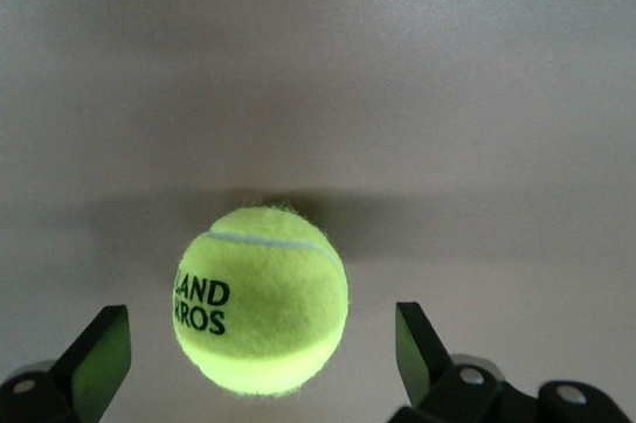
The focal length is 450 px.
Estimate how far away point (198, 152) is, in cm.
19.2
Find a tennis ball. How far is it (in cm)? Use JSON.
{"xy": [260, 290], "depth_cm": 15.1}
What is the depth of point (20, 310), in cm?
22.2
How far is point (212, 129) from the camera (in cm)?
18.8
